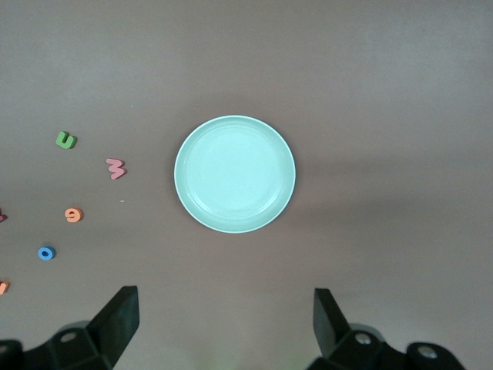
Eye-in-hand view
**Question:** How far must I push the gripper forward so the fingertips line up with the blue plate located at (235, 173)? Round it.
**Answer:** About 0.35 meters

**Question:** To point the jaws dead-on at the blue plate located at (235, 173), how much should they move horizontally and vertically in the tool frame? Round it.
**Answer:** 0.01 meters to the left, then 0.04 meters up

